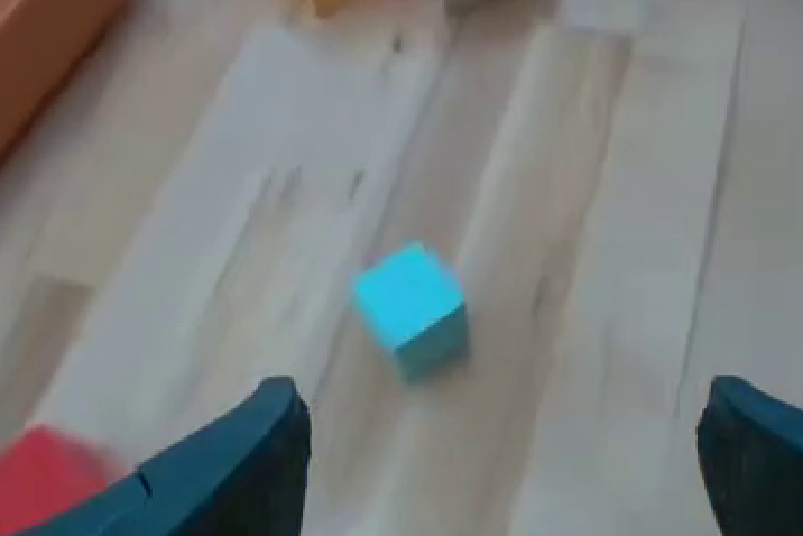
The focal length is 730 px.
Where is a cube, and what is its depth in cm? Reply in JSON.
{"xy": [413, 310], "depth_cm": 24.0}
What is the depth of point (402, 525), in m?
0.237
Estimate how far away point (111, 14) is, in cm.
34.7
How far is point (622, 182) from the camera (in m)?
0.290
